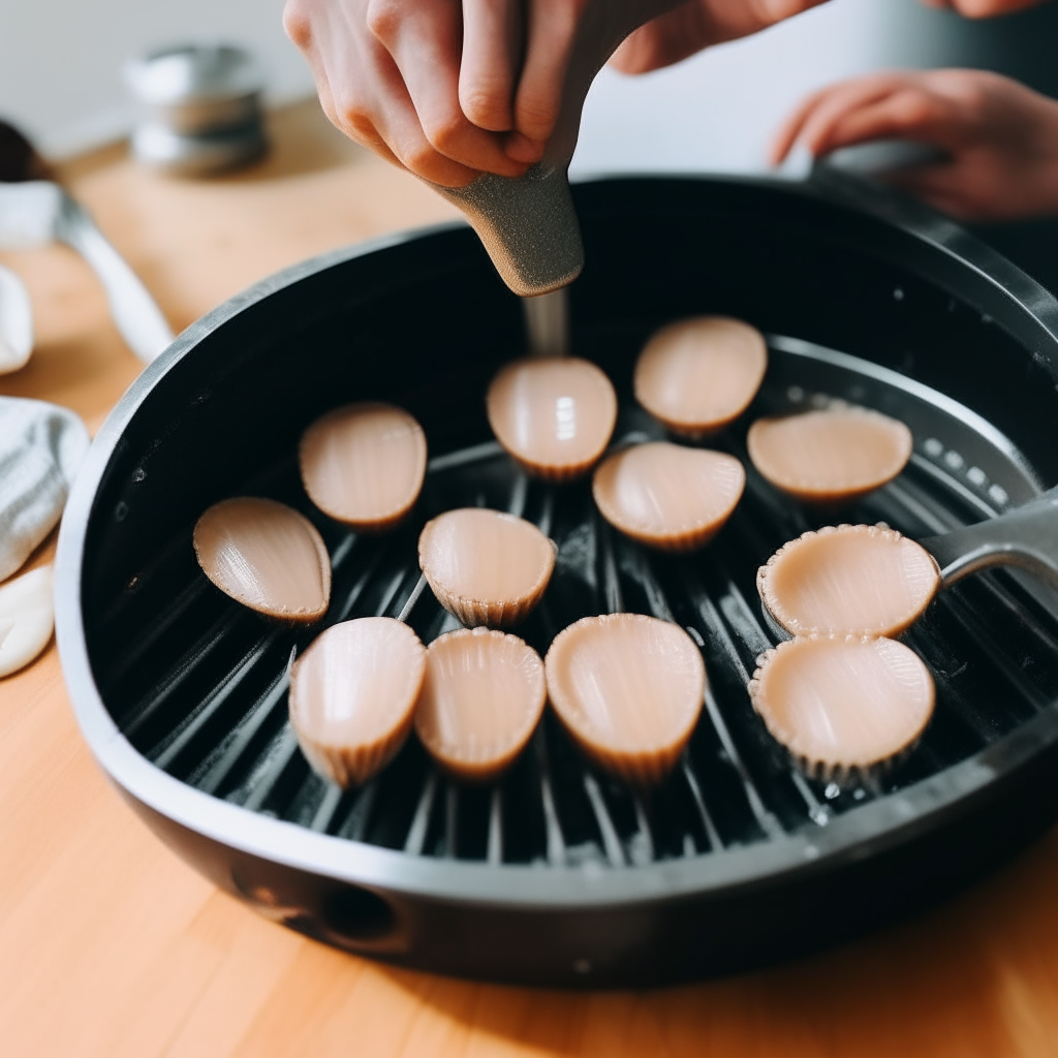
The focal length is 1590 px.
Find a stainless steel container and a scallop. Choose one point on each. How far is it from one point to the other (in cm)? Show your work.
Stainless steel container: at (198, 107), depth ≈ 63.7 cm
Scallop: at (849, 582), depth ≈ 40.9 cm
Offset in the image plane ≈ 28.2 cm
Depth offset = 63.7 - 40.9 = 22.8 cm
Distance = √(offset in the image plane² + depth offset²) = √(28.2² + 22.8²) = 36.3 cm
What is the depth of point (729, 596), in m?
0.427
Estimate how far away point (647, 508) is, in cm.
43.8
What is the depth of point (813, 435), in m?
0.455
